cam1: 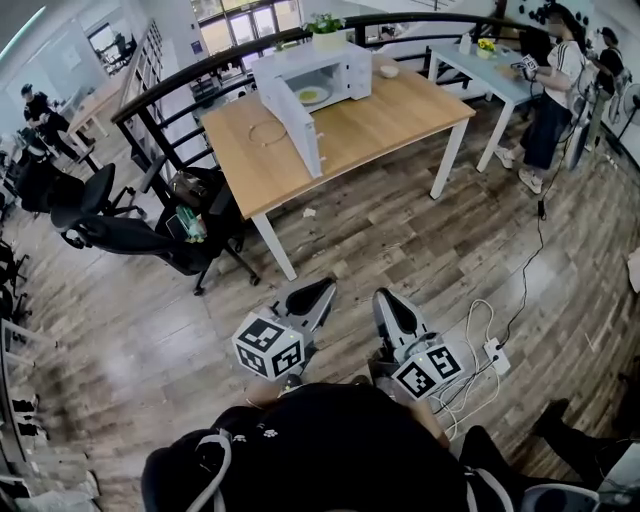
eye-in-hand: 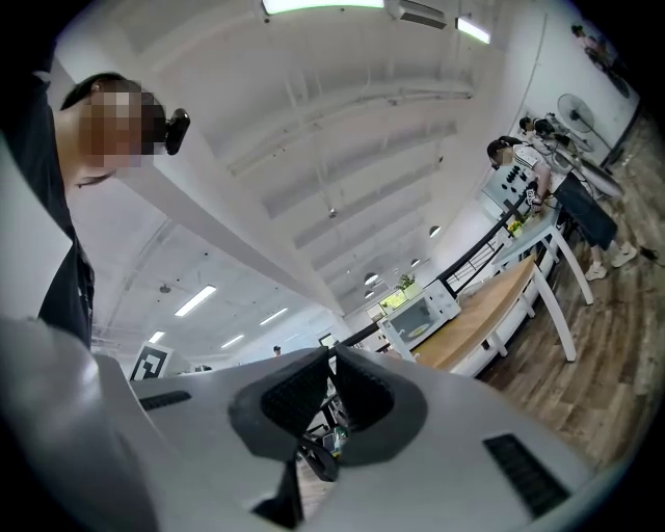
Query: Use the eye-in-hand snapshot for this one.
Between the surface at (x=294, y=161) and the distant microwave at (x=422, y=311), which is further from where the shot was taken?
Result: surface at (x=294, y=161)
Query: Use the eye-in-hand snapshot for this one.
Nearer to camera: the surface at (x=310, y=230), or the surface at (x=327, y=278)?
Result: surface at (x=310, y=230)
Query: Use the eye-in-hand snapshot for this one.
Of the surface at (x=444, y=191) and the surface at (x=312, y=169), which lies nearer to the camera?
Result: surface at (x=312, y=169)
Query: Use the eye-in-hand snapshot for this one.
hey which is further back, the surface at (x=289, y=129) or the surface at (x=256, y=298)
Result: surface at (x=256, y=298)
